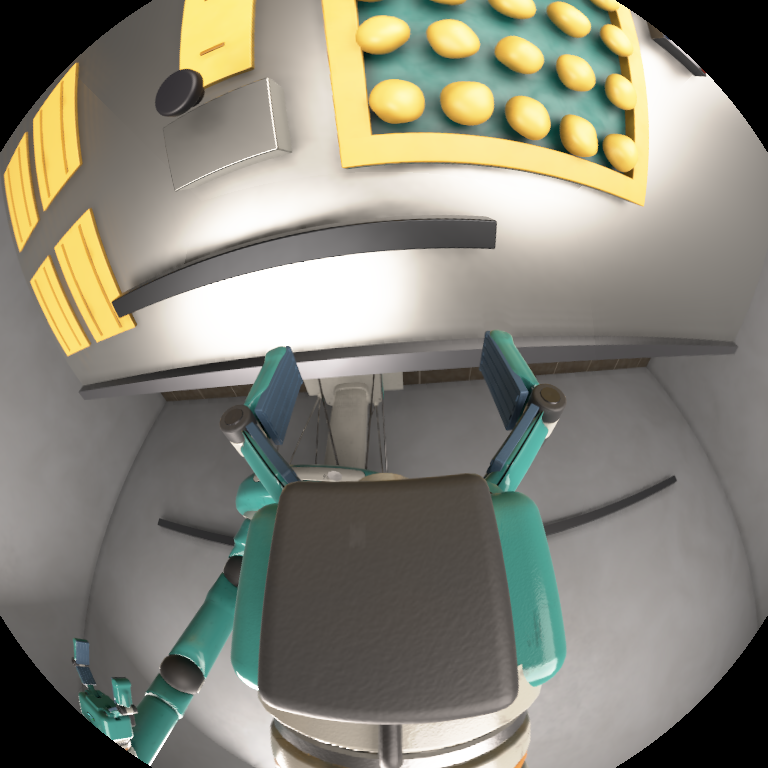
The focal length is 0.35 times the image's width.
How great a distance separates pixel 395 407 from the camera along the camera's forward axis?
57.11 inches

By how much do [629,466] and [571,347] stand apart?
1300 mm

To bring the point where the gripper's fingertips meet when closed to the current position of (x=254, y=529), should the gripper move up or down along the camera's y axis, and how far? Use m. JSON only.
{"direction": "down", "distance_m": 0.048}

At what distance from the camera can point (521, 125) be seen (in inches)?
5.44

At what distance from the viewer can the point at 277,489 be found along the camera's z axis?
0.079 meters

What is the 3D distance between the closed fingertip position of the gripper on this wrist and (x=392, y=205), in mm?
196

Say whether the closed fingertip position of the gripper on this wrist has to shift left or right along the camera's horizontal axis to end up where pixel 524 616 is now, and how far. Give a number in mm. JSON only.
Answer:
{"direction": "right", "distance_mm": 24}

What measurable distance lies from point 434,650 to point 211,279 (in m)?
0.325

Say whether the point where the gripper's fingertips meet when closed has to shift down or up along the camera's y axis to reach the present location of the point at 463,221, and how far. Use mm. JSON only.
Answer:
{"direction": "up", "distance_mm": 134}

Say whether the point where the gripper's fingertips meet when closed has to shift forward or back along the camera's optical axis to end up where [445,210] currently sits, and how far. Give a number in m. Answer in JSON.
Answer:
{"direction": "forward", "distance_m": 0.102}

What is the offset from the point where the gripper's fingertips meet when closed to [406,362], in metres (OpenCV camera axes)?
(0.027, -0.013, 0.210)

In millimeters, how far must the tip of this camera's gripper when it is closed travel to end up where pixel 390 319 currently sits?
206

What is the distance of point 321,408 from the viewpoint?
4.893 feet

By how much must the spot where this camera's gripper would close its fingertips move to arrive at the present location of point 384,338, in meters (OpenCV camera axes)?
(-0.002, -0.045, 0.214)

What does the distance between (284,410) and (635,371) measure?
2400 mm

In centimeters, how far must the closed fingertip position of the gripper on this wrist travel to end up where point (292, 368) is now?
4.9

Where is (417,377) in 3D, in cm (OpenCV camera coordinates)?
(19.1, -3.7, 153.3)

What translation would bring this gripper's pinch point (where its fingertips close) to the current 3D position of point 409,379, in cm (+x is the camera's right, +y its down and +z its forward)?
(14.4, -1.1, 140.8)

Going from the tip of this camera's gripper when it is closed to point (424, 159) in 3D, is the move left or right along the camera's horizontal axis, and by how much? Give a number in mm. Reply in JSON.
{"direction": "right", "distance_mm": 34}

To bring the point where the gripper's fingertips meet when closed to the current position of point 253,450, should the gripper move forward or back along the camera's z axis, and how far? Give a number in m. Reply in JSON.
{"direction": "back", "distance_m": 0.048}
